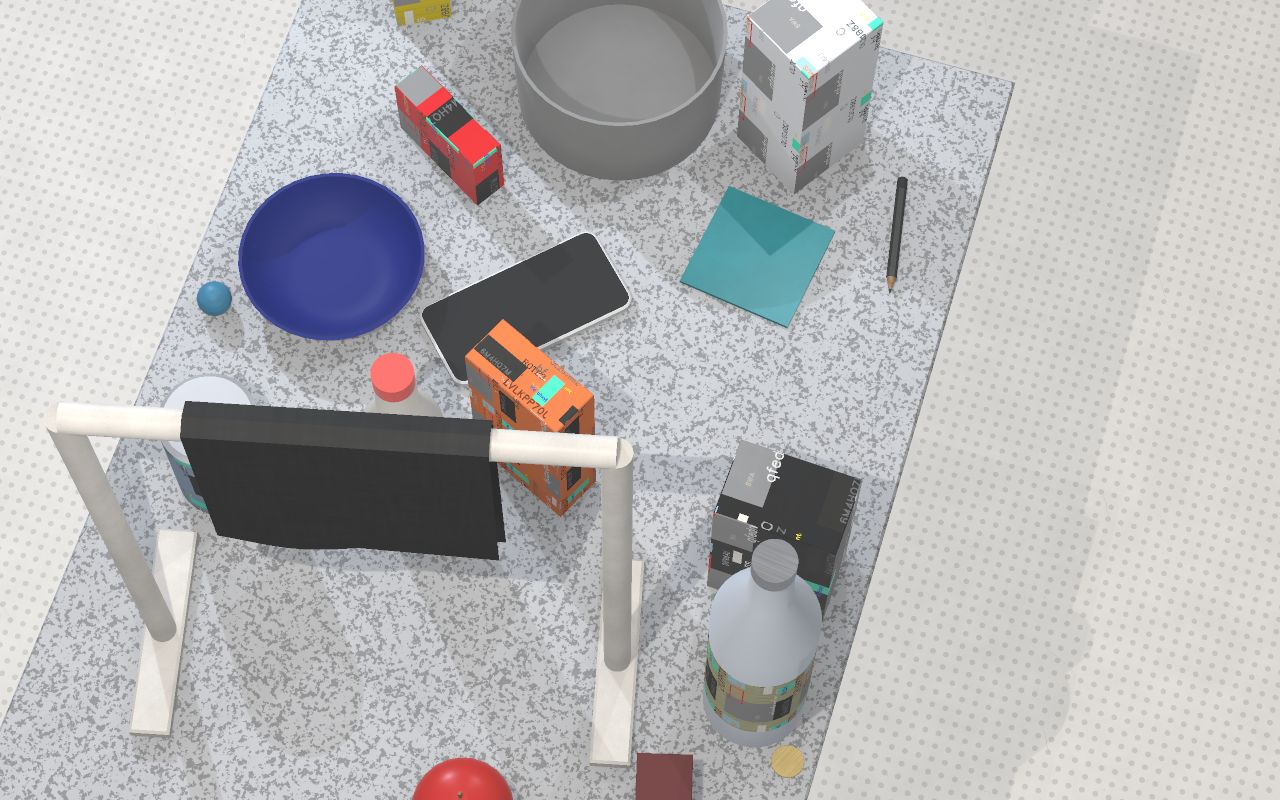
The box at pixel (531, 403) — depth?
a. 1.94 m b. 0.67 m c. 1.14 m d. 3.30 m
a

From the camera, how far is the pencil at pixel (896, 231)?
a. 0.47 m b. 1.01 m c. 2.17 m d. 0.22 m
c

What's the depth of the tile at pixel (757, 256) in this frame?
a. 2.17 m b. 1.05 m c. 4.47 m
a

